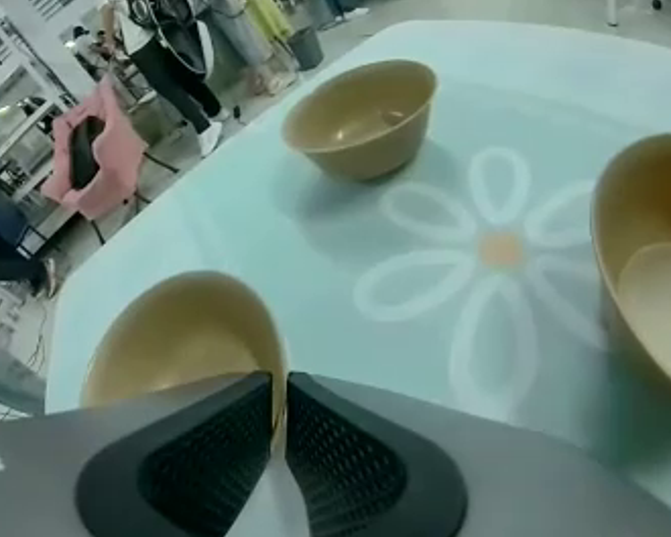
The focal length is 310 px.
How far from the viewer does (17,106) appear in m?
1.57

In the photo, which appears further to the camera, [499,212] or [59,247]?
[59,247]

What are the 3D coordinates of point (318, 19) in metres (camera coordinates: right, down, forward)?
(-0.111, -2.970, 2.982)

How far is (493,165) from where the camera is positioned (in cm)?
19.0

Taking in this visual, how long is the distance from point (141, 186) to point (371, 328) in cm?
271.4

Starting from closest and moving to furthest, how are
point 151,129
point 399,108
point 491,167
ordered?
point 491,167 → point 399,108 → point 151,129

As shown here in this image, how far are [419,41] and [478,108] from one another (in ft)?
0.60

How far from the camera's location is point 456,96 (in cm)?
23.9

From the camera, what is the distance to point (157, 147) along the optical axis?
2.63 m

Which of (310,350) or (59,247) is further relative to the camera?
(59,247)

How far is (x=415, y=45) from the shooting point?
0.32 m

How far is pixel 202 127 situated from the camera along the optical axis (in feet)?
6.34

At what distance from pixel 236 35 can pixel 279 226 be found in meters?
2.32

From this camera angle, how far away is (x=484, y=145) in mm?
200

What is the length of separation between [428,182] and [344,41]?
294.3 centimetres

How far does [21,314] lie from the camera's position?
1.87 m

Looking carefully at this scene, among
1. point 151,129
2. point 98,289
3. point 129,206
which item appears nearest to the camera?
point 98,289

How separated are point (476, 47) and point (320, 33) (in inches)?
137.62

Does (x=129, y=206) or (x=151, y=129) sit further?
(x=151, y=129)

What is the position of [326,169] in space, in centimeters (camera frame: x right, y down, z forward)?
(-0.6, -7.1, 21.5)

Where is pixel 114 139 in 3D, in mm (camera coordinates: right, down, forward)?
(-1319, -760, 1447)

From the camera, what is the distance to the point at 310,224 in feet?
0.73

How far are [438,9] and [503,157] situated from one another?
2.96 m
